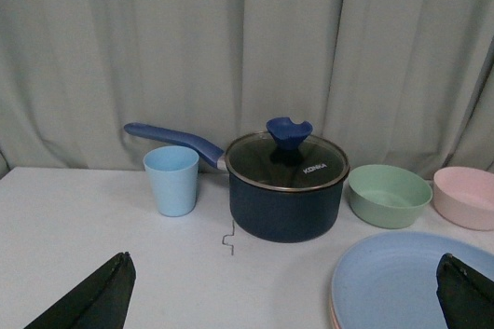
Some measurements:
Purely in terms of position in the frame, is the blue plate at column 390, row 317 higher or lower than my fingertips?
Lower.
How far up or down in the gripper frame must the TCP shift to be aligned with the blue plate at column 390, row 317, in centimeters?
Down by 24.8 cm.
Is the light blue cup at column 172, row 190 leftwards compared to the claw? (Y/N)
Y.
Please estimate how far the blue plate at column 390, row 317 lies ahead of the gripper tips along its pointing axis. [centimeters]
18.2 cm.
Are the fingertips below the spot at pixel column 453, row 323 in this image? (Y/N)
N.
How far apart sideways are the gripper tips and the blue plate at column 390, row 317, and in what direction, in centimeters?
Right by 14.3 cm.
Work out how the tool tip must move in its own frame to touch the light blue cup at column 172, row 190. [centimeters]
Left by 10.5 cm, down by 19.9 cm and forward by 35.4 cm.
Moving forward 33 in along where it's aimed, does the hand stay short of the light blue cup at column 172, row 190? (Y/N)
N.
